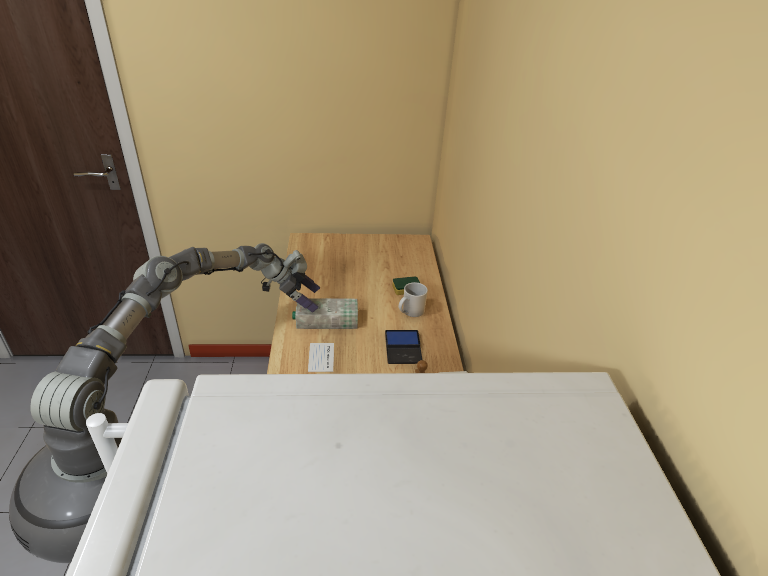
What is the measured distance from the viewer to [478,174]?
155.3 cm

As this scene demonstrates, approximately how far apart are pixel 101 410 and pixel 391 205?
1.439m

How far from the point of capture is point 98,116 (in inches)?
78.29

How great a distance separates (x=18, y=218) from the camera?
2216mm

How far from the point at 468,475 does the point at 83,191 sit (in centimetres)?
215.3

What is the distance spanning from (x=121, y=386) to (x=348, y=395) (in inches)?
89.29

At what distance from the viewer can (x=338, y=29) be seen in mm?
1858

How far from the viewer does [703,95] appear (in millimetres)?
582

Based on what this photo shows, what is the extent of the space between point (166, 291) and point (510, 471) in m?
1.045

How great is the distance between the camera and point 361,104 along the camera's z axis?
2017mm

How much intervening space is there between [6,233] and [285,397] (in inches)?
87.62

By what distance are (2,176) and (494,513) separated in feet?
7.743

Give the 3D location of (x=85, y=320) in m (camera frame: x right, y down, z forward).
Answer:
(-1.438, 0.157, 2.553)

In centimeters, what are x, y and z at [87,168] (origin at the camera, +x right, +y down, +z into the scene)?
(-117.8, -47.5, 210.6)

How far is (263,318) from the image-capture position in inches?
102.64

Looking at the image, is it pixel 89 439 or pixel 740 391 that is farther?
pixel 89 439

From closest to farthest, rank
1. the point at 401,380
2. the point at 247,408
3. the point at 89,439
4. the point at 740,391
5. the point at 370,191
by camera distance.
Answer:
the point at 740,391 < the point at 247,408 < the point at 401,380 < the point at 89,439 < the point at 370,191

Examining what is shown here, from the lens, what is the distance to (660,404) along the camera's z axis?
65.7 centimetres

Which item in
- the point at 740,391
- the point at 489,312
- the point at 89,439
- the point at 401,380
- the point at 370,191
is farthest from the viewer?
the point at 370,191

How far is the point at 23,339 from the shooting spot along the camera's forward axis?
2.600 meters

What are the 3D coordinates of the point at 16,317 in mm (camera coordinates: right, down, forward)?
(-1747, 140, 2519)

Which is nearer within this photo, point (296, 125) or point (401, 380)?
point (401, 380)
